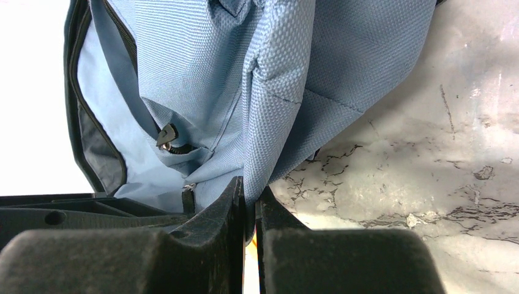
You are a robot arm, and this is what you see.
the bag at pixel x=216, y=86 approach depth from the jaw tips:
0.039 metres
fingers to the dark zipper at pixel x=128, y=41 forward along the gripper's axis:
0.128 metres
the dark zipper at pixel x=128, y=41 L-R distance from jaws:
0.105 metres left
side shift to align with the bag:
0.019 metres left
